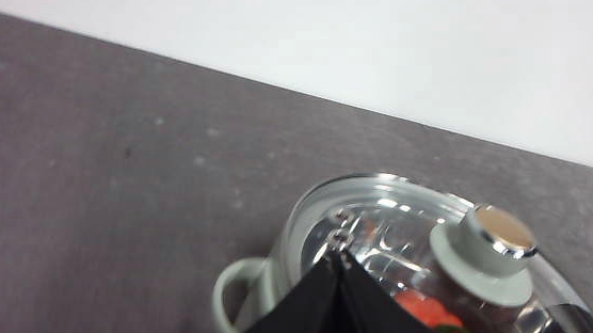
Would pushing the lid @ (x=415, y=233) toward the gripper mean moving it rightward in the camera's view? no
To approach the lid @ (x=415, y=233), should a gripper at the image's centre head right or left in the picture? right
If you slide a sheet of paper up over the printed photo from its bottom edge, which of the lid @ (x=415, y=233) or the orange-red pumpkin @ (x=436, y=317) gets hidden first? the orange-red pumpkin
